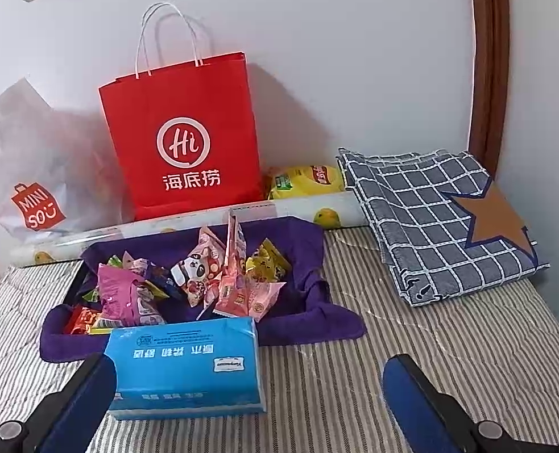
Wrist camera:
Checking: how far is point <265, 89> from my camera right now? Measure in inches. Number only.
23.2
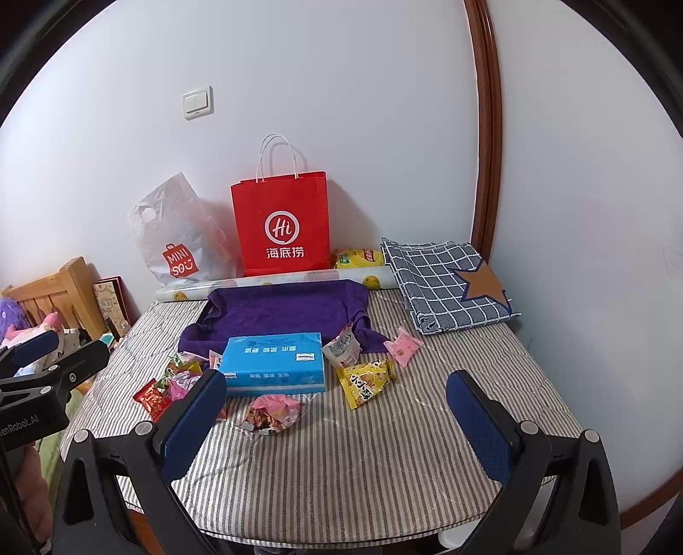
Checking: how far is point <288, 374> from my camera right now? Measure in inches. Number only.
13.7
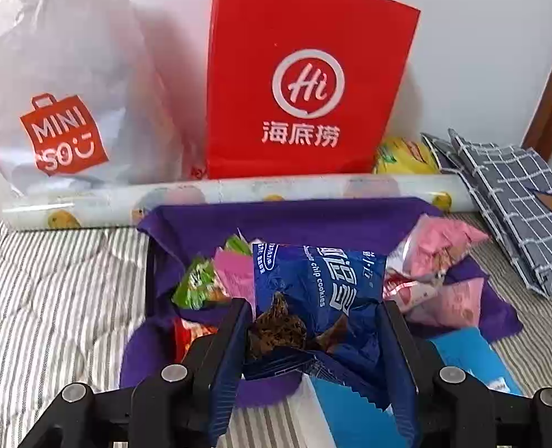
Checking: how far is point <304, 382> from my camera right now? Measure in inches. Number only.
8.4
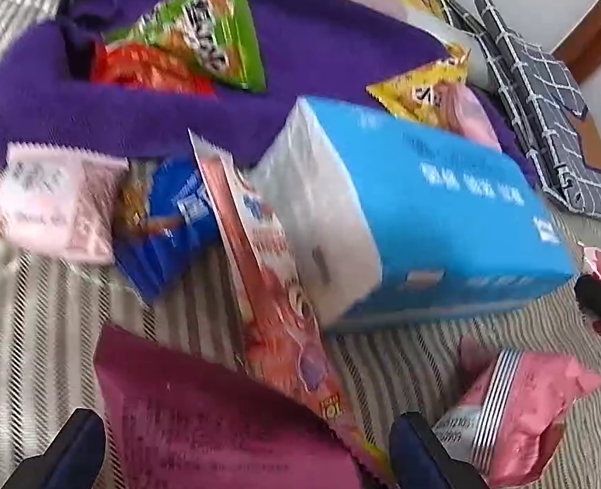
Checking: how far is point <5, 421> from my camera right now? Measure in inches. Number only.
4.0
